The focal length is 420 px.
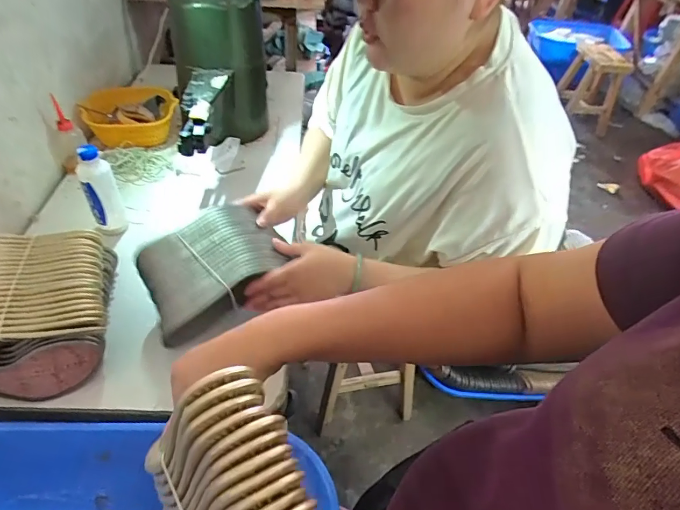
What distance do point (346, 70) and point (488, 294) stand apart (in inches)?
20.48

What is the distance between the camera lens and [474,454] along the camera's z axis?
0.31 metres

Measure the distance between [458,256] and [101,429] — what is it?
53.6cm

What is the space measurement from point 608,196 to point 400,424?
1718 millimetres

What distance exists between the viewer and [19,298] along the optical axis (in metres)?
0.54

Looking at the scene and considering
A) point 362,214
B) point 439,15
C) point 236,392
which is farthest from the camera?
point 362,214

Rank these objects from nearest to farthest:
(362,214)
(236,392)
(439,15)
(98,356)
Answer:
(236,392)
(439,15)
(98,356)
(362,214)

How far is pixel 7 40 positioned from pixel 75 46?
0.29m

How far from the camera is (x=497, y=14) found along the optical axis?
1.687ft

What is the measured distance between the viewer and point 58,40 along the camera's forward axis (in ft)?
3.12

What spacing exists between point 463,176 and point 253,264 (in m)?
0.31

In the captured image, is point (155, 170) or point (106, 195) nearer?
point (106, 195)

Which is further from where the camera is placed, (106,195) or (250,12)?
(250,12)

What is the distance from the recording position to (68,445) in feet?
1.84

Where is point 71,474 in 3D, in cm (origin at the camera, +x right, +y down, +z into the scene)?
(-39.0, 31.8, 58.2)

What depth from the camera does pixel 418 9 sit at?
1.581 ft

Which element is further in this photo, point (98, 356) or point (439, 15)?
point (98, 356)

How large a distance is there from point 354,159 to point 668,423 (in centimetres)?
59.1

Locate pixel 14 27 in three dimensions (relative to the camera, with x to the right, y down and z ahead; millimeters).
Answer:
(-633, -442, 793)

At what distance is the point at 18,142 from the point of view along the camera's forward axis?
79.3cm

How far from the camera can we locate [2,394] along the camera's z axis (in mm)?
552

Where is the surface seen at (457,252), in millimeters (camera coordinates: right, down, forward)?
(155, -3, 575)

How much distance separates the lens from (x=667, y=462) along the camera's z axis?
0.16 m
